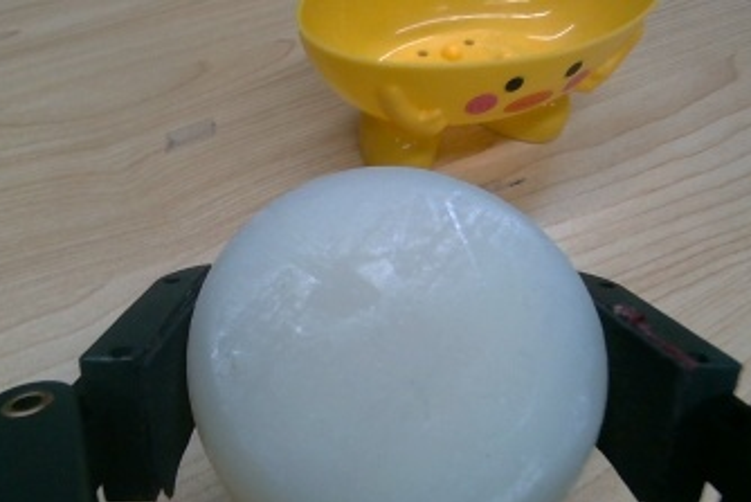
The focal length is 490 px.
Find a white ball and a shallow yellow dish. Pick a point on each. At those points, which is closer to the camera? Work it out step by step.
White ball: pixel (396, 368), depth ≈ 6.8 cm
Shallow yellow dish: pixel (403, 68), depth ≈ 13.6 cm
Depths: 6.8 < 13.6
Answer: white ball
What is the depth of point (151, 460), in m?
0.068
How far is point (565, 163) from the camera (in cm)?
19.4
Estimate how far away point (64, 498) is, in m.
0.050
